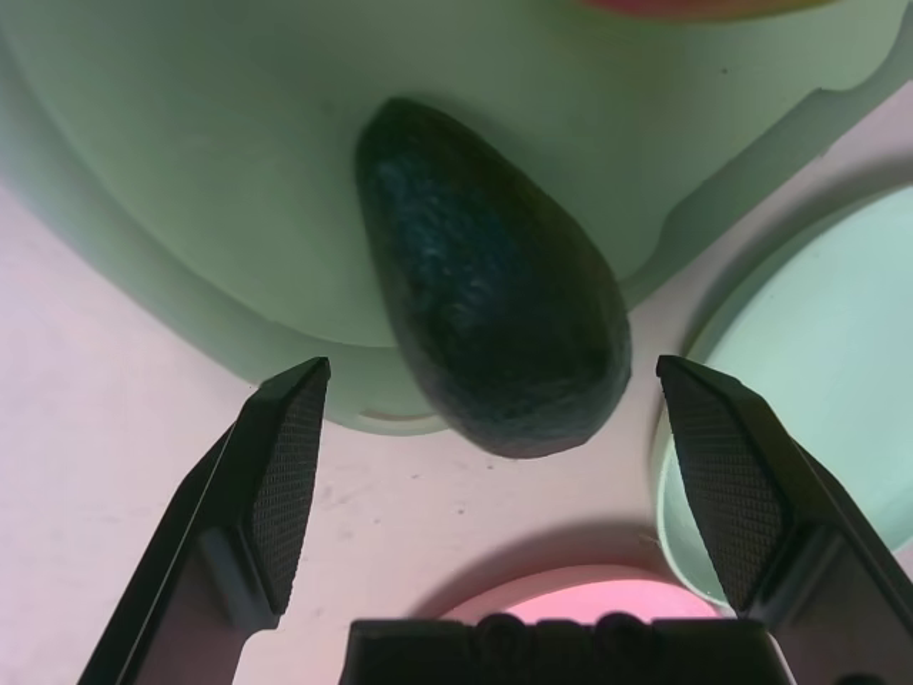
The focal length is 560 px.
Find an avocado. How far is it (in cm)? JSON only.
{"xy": [494, 313], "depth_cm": 11.4}
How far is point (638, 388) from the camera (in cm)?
20.5
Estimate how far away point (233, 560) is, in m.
0.078
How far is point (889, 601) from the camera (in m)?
0.066
